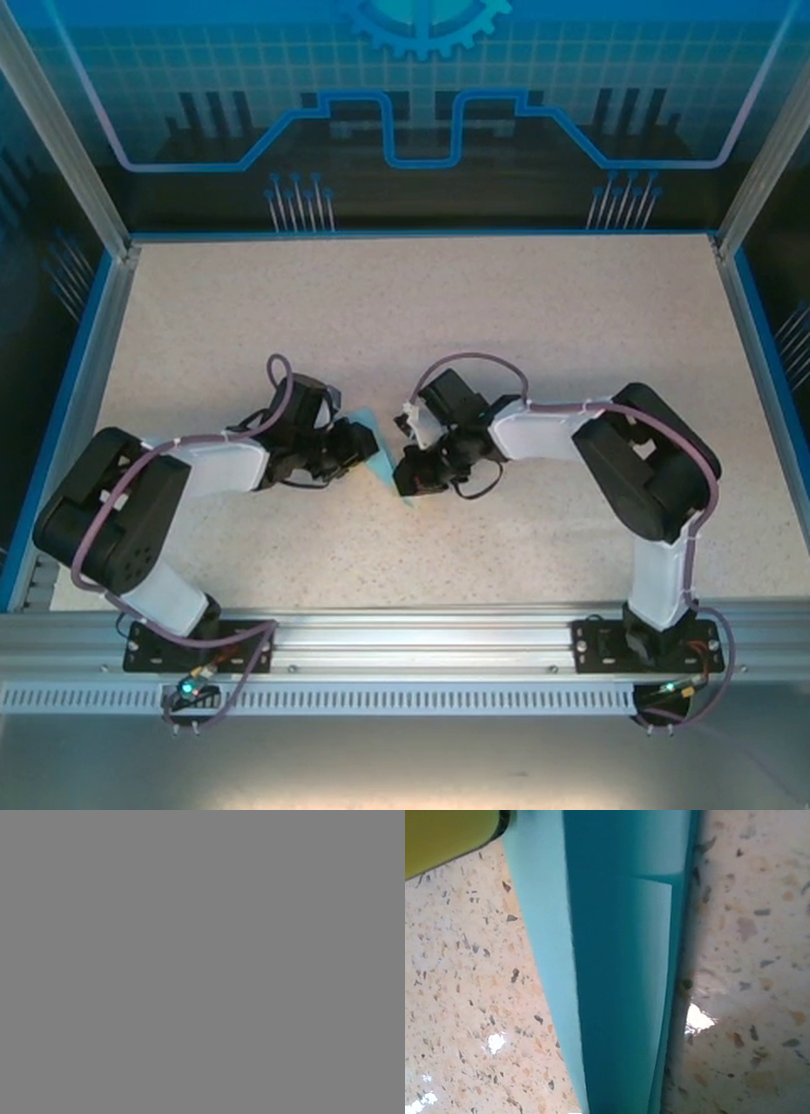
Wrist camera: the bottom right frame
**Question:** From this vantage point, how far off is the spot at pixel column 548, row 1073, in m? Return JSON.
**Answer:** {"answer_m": 0.102}

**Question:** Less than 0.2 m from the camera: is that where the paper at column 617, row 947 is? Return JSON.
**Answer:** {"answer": true}

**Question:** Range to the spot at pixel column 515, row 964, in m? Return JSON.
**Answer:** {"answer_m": 0.103}

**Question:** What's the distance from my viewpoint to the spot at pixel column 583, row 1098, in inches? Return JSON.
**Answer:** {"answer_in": 3.4}

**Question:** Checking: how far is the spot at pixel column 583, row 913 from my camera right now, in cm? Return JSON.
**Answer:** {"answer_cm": 7.5}

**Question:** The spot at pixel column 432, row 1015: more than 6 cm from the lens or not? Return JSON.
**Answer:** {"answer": true}

